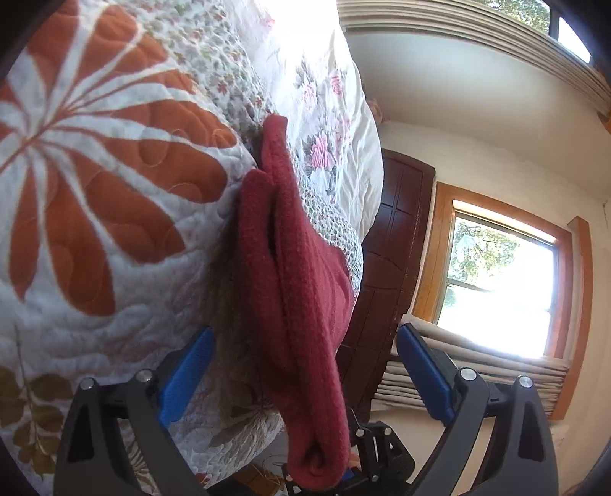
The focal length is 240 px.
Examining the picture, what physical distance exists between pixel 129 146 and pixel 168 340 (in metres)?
0.118

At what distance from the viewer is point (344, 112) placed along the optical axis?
78.0 cm

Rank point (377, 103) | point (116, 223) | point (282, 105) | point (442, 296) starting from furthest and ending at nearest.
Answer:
point (377, 103) > point (442, 296) > point (282, 105) > point (116, 223)

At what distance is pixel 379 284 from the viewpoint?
1326 millimetres

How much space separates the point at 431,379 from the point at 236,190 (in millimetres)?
153

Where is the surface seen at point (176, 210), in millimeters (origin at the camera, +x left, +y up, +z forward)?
(65, 25, 105)

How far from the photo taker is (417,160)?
147.6cm

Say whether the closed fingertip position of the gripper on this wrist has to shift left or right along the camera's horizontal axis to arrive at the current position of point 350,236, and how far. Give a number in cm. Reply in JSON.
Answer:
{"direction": "right", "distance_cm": 12.1}

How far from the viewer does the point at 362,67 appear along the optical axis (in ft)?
4.189

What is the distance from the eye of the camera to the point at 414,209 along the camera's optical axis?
1.417m

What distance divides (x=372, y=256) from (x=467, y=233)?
0.837 meters

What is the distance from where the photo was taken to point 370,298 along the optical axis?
51.60 inches

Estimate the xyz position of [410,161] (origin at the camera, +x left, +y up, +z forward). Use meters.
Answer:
(-0.767, 0.721, 1.483)

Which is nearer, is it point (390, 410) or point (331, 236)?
point (331, 236)

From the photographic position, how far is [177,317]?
13.2cm

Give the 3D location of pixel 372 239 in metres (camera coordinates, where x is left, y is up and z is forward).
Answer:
(-0.404, 0.127, 1.384)

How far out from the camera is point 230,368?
18.0 centimetres

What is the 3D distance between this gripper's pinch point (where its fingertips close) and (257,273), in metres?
0.039

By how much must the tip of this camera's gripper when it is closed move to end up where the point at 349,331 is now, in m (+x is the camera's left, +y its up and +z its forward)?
(-0.253, -0.372, 1.148)

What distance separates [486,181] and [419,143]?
0.647 m

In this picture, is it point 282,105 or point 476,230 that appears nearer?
point 282,105

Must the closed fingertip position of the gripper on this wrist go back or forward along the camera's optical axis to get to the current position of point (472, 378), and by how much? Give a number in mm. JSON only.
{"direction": "back", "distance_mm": 67}

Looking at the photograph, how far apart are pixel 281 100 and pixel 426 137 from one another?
1.727 m

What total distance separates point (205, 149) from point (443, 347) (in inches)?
54.18

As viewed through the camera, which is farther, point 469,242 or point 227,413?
point 469,242

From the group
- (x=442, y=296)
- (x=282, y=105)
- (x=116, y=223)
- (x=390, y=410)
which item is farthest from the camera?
(x=442, y=296)

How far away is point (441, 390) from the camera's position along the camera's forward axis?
6.7 cm
